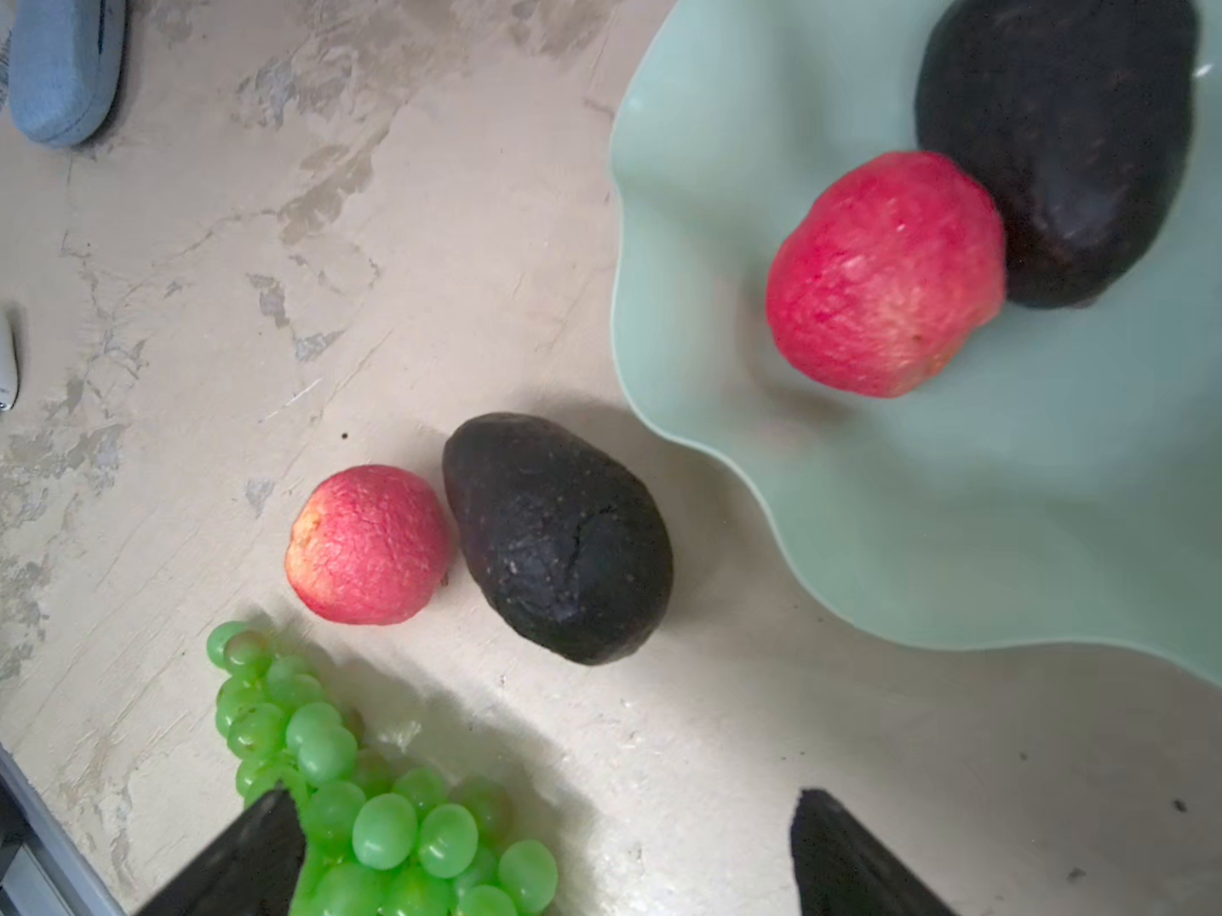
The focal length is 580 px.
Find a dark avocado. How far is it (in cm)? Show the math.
Location: (563, 534)
Endpoints: (522, 415), (605, 662)
Size in pixels = sqrt((605 - 522)^2 + (662 - 415)^2) = 261 px
True size ≈ 7.6 cm
Depth = focal length * true size / size in pixels = 580 * 7.6 / 261 = 16.9 cm
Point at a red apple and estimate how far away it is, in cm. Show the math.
Location: (886, 271)
Endpoints: (815, 204), (960, 349)
Size in pixels = sqrt((960 - 815)^2 + (349 - 204)^2) = 205 px
True size ≈ 5.1 cm
Depth = focal length * true size / size in pixels = 580 * 5.1 / 205 = 14.4 cm
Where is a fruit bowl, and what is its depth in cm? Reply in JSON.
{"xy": [1119, 483], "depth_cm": 15.8}
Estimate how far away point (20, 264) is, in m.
0.366
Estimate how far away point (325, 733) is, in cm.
19.2
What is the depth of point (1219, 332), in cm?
16.0
